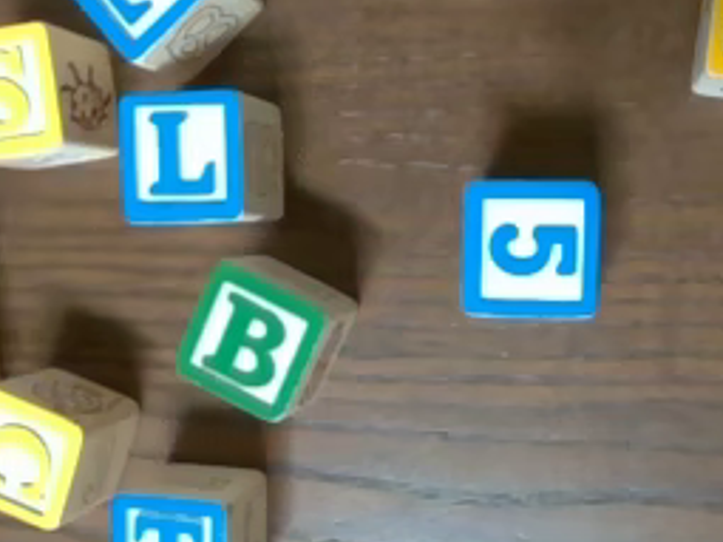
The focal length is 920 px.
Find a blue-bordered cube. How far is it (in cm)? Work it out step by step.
Pixel: (534, 222)
Edge pixels: (463, 249), (599, 249)
Span in the image = 599 - 463 = 136 px
Real span: about 3.0 cm
Depth = focal length * real span / span in the image = 920 * 3.0 / 136 = 20.3 cm
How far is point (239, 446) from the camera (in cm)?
25.3
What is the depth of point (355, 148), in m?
0.238
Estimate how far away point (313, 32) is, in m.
0.236
